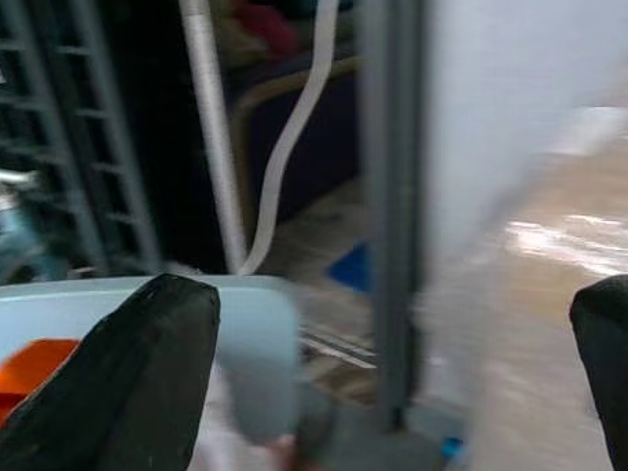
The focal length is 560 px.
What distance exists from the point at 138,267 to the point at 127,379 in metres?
1.447

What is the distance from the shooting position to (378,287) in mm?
972

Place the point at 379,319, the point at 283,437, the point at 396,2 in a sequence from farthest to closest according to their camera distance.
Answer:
1. the point at 379,319
2. the point at 396,2
3. the point at 283,437

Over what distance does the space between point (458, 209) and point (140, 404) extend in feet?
2.820

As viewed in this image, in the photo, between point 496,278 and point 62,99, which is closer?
point 496,278

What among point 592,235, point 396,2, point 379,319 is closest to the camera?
point 592,235

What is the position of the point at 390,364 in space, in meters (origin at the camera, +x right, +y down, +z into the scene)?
(0.143, 0.240, 1.018)

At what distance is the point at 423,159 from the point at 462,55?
166 mm

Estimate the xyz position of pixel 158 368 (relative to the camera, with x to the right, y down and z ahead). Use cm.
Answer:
(-2.0, 1.7, 7.3)

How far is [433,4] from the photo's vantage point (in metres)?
0.779

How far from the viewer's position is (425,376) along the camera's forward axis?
1.025 meters

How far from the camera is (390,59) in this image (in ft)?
2.635

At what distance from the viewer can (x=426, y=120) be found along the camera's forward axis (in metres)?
0.854

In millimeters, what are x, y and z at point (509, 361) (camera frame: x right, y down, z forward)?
(95, 61, 262)

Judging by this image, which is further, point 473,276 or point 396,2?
point 396,2

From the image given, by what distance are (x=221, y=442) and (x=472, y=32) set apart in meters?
0.628

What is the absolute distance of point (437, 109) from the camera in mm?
850

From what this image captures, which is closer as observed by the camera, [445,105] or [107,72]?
[445,105]

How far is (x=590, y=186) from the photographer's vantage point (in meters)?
0.226

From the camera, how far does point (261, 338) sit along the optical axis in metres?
0.530

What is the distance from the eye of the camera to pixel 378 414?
3.583 ft

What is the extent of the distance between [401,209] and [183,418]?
833mm
